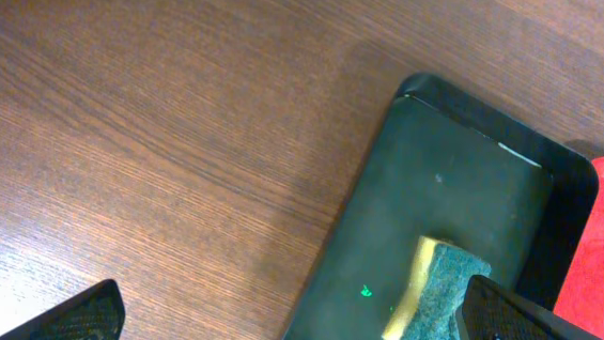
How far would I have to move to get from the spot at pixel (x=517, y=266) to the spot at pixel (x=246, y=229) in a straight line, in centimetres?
I get 24.4 cm.
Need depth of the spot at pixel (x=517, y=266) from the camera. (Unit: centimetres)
31.2 cm or so.
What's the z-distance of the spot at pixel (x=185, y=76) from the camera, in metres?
It's 0.288 m away.
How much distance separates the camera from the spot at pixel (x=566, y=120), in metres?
Estimated at 0.335 m.
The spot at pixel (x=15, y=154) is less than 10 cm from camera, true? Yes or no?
No.
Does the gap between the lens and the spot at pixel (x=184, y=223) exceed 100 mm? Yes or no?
Yes.
